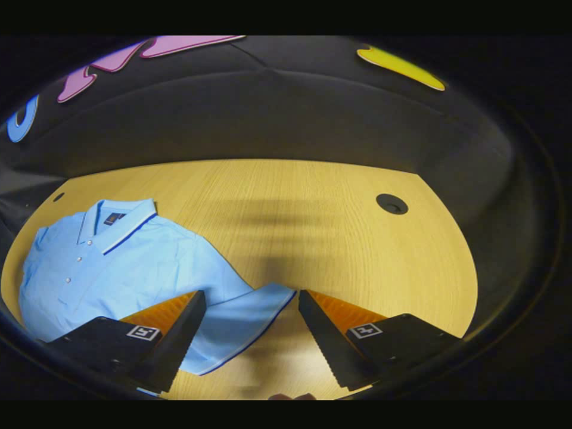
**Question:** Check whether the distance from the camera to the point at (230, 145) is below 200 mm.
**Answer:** No.

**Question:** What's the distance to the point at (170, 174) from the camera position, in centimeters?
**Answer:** About 31.7 cm.

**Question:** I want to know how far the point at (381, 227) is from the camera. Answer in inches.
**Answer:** About 10.1 in.

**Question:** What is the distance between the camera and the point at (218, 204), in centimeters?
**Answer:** About 25.8 cm.

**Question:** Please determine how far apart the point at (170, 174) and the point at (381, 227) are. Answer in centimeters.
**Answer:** About 41.8 cm.

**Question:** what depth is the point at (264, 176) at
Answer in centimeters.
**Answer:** About 32.5 cm.

